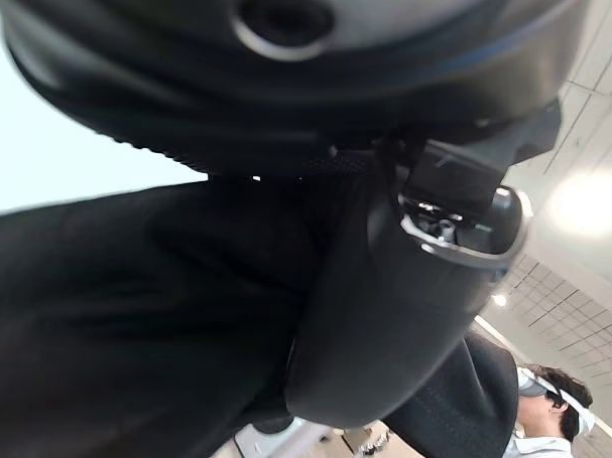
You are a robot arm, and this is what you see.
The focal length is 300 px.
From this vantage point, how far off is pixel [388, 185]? Around 6.2 cm.
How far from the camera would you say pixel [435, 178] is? Around 6.1 cm.
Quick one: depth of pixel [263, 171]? Around 7.8 cm.
